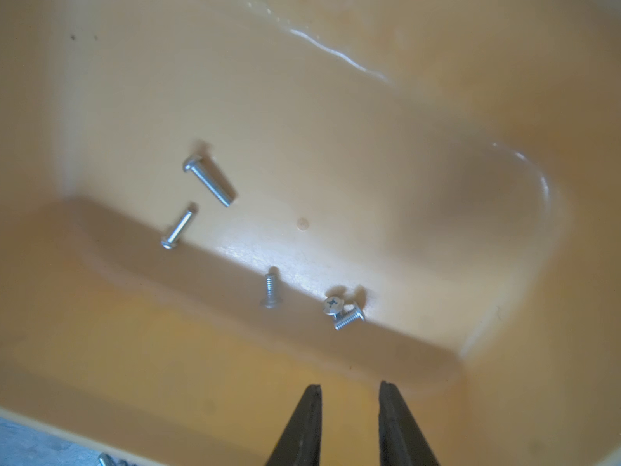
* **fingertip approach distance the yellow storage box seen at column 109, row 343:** 28 millimeters.
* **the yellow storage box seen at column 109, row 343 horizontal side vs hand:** Left.
